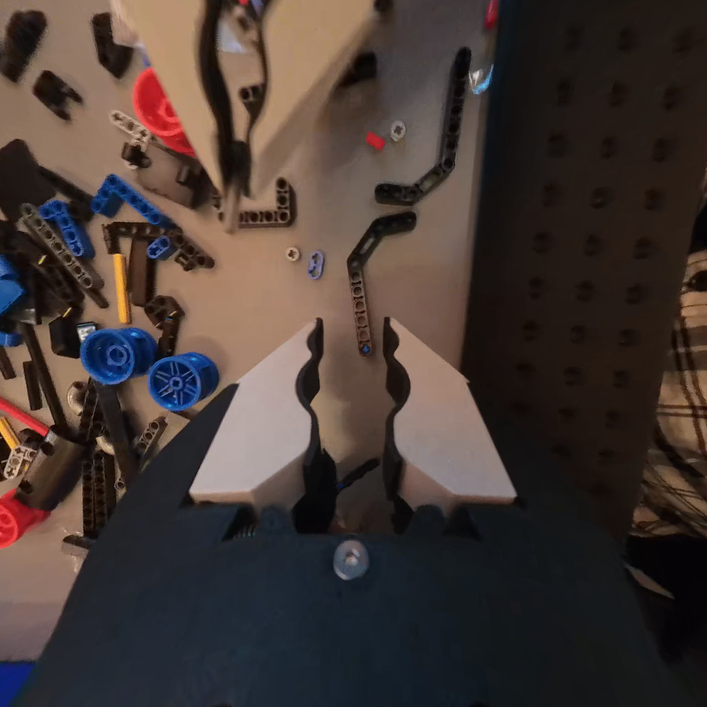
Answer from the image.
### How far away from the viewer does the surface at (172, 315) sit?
169 mm.

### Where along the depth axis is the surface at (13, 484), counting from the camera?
199 mm.

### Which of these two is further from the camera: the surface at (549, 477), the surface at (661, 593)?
The surface at (661, 593).

